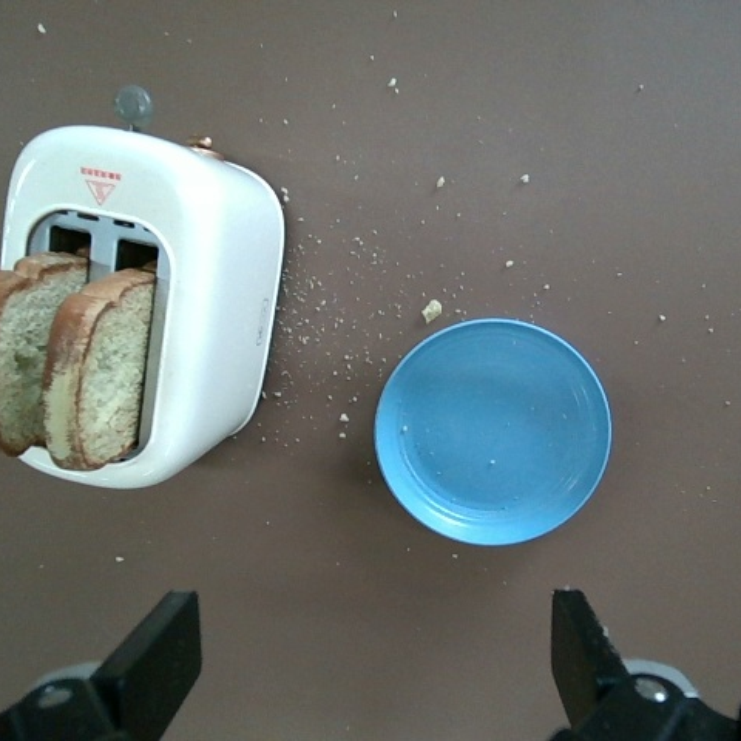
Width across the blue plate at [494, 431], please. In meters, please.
roughly 0.20 m
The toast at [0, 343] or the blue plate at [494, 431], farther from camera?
the blue plate
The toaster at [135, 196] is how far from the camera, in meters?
roughly 0.34 m
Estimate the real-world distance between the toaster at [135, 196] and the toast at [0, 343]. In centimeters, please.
roughly 11 cm
